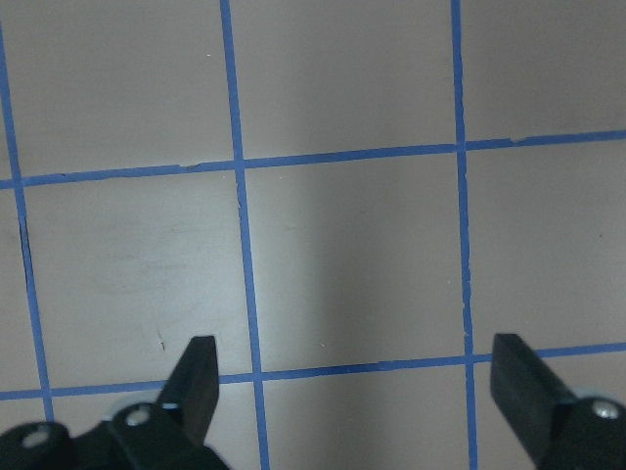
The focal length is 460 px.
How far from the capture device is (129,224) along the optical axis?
0.50 metres

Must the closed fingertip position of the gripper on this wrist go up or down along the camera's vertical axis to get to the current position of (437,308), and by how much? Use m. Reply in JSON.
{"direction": "down", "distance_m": 0.045}

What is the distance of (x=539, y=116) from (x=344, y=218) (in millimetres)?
234

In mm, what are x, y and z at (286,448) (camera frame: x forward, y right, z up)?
(527, -40, -248)

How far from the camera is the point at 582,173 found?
494 millimetres

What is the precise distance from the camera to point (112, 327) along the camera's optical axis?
509 millimetres

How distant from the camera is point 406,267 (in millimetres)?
504

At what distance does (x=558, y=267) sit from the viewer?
506 millimetres

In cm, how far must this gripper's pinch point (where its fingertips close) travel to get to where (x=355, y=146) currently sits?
35.6

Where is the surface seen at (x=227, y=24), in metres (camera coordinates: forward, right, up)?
(0.473, -0.097, 0.216)

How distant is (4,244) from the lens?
49.7 cm

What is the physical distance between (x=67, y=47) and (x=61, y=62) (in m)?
0.02

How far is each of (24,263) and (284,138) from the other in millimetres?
315

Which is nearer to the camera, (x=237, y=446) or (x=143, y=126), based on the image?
(x=143, y=126)

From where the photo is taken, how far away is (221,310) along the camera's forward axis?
0.51 metres

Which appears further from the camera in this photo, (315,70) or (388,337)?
(388,337)

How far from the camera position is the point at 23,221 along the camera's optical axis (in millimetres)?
493

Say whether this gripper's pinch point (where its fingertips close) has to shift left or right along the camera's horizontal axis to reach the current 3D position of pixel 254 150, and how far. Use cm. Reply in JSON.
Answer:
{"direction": "left", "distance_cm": 8.2}

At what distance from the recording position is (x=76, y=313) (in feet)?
1.66

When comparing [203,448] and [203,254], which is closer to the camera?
[203,448]

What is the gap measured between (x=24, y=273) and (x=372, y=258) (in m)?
0.38

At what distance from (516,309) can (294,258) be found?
0.25 metres

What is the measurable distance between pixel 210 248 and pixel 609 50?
0.47 meters

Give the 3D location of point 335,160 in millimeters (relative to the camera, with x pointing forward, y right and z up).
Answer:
(490, 15, 79)

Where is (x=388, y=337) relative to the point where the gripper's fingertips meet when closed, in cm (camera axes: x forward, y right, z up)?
(35.4, 6.5, -7.8)
